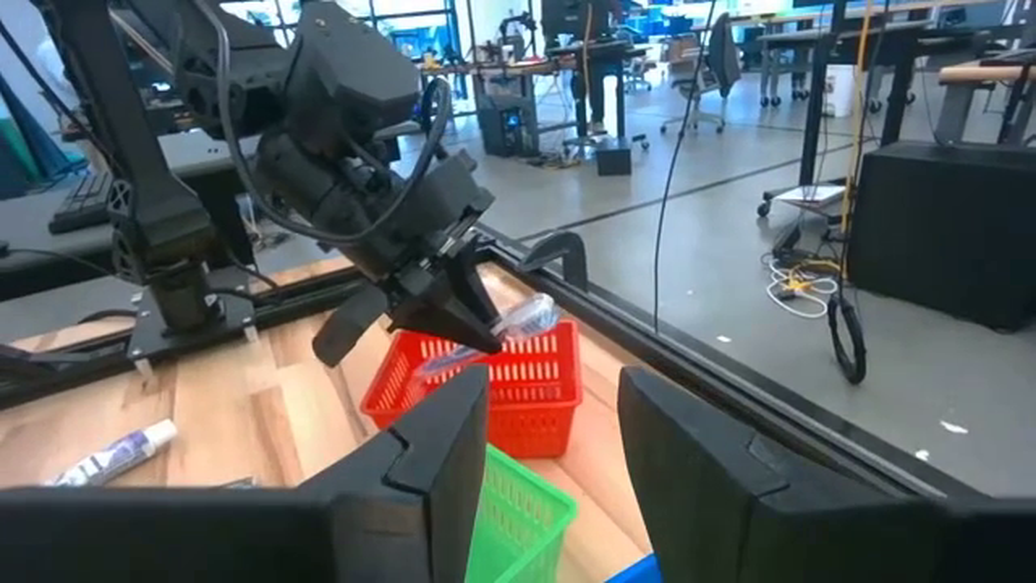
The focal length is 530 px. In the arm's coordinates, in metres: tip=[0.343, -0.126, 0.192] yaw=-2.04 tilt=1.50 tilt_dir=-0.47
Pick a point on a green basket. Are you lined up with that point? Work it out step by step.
Green basket: at (526, 510)
Where the gripper would land if lowered straight down: below the image
Gap right in the image: about -0.021 m
Gap up in the image: about 0.127 m
Image right, in the arm's axes = (cos(yaw), sin(yaw)) = (cos(-2.04), sin(-2.04)) = (-0.452, -0.892)
Image up, in the arm's axes = (-sin(yaw), cos(yaw)) = (0.892, -0.452)
Move = gap right * image right + gap up * image up = -0.021 * (-0.452, -0.892) + 0.127 * (0.892, -0.452) = (0.123, -0.039) m
New position = tip + move = (0.343, -0.126) + (0.123, -0.039) = (0.466, -0.165) m
Distance to move = sqrt(0.123^2 + (-0.039)^2) = 0.129 m
Lined up (within 0.02 m)? 0.129 >= 0.02, so no
